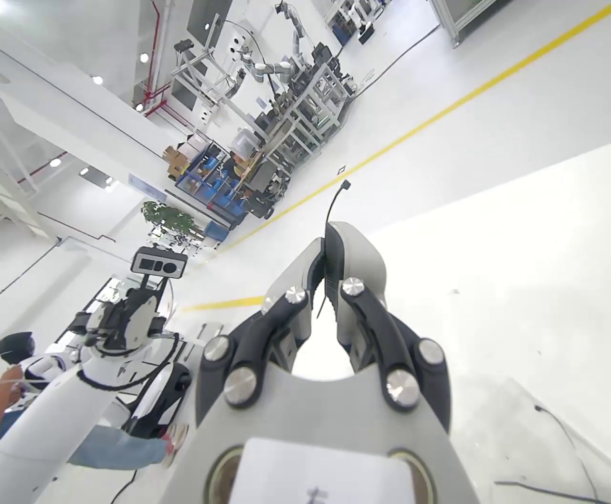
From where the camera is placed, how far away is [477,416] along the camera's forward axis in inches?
9.09

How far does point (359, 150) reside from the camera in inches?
102.38

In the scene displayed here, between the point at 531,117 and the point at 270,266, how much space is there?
2.494 m

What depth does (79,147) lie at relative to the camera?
3.485 metres

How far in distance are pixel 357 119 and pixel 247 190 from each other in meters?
2.228

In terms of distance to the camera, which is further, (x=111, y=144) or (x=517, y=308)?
(x=111, y=144)

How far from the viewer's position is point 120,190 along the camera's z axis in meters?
5.852

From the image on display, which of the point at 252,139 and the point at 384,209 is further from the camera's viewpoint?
the point at 252,139

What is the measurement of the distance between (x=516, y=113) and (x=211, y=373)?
184.9 cm

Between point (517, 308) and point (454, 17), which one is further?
point (454, 17)

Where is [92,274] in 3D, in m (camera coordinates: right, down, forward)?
(-5.939, 0.998, 5.470)

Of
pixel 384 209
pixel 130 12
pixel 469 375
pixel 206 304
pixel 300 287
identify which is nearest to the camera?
pixel 300 287

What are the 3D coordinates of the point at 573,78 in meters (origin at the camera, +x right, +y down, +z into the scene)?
(1.323, -0.834, 1.116)

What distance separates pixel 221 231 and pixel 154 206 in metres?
1.340

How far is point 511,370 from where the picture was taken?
233 mm

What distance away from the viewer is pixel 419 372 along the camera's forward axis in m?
0.065

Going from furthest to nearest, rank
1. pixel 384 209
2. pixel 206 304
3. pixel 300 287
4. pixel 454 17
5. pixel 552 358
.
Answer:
pixel 206 304
pixel 454 17
pixel 384 209
pixel 552 358
pixel 300 287

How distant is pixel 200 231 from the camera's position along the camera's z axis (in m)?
4.873

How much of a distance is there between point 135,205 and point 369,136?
688.9 cm

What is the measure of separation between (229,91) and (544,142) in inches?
165.84

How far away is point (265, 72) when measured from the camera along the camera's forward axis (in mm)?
3081

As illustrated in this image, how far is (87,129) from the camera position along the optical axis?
11.143 ft

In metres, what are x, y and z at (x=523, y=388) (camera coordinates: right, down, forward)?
(0.206, 0.157, 0.219)
